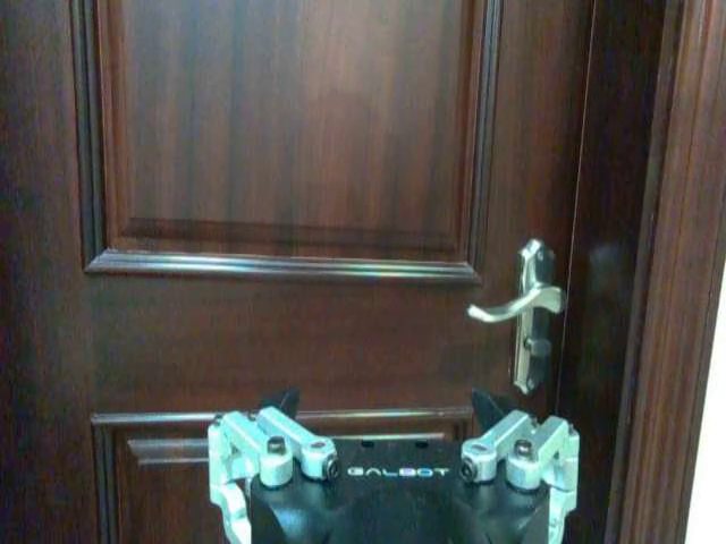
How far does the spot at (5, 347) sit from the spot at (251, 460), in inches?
About 16.4 in.
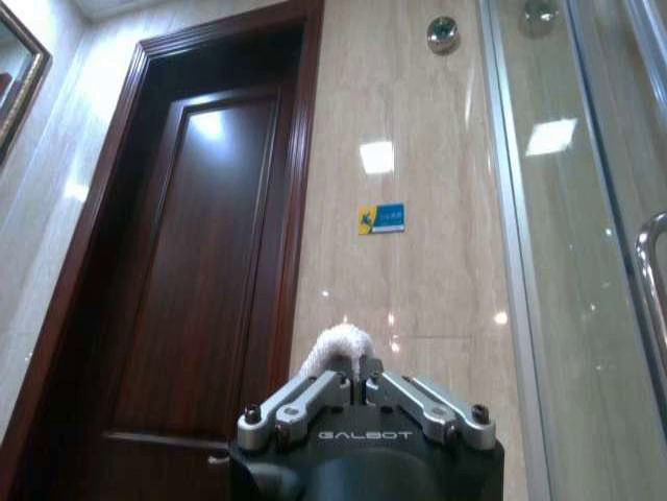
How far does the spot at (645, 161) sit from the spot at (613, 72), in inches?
About 8.0 in.
